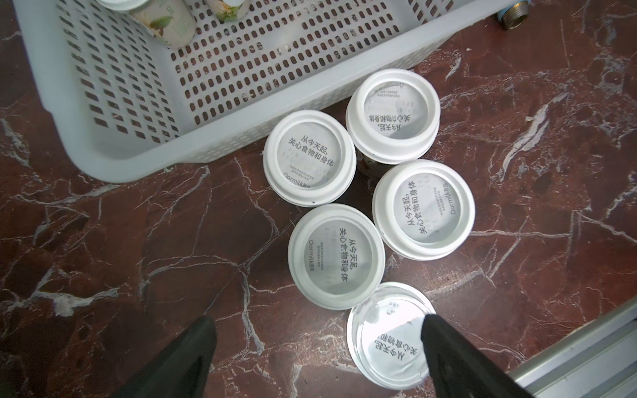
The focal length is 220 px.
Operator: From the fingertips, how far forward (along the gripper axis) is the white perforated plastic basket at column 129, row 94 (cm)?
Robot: 15.3
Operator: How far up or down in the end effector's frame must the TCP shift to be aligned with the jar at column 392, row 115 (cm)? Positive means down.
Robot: -6.2
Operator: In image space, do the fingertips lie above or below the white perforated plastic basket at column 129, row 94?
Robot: below
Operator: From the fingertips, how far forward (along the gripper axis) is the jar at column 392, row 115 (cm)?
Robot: 13.1
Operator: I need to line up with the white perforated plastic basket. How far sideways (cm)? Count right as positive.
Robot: -16.7
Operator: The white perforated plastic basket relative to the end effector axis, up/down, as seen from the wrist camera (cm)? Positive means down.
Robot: -7.5
